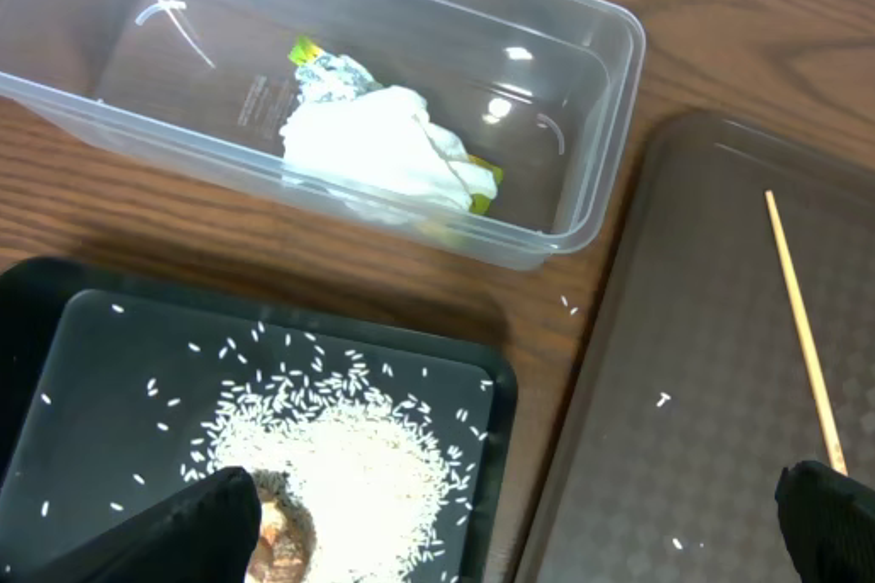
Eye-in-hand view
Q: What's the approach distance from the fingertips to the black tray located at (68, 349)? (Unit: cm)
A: 19.2 cm
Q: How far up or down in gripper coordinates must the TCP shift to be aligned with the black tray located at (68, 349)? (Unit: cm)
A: Down 8.9 cm
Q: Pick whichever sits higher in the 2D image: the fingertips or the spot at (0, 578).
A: The fingertips
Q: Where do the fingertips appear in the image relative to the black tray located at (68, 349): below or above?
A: Below
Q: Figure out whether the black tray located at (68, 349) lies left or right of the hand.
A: Left
